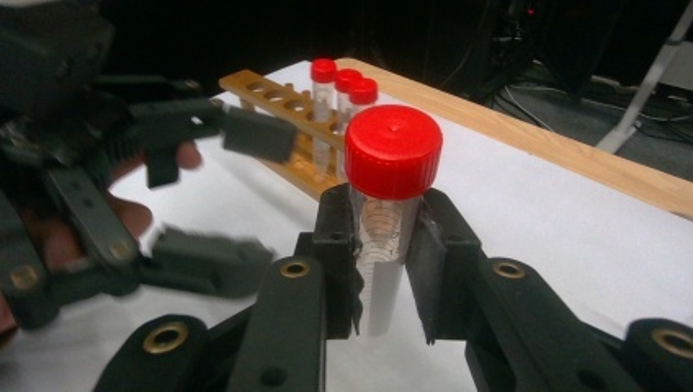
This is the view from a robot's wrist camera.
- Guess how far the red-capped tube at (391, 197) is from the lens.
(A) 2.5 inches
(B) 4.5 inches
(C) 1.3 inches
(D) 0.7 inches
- A
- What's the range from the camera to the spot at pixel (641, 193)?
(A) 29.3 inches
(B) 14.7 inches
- B
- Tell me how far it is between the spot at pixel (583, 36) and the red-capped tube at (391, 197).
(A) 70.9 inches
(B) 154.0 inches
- A
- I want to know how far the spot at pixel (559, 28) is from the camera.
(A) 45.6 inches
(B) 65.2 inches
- B
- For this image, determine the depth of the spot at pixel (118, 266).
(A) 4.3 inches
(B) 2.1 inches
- A
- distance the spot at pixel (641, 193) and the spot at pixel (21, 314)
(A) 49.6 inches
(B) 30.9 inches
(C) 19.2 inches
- C
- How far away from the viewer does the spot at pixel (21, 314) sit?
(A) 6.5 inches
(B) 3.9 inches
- B
